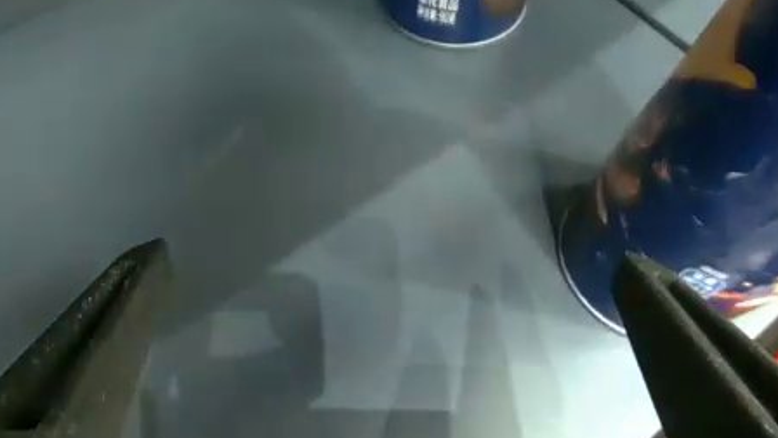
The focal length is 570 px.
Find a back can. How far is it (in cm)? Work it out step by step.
Pixel: (448, 2)
Opposite edges: (386, 12), (523, 12)
Span in the image = 523 − 386 = 137 px
Real span ≈ 5.8 cm
Distance from the camera = focal length × real span / span in the image = 570 × 5.8 / 137 = 24.1 cm
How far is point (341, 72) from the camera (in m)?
0.240
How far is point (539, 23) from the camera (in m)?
0.254
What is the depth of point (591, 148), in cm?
22.9
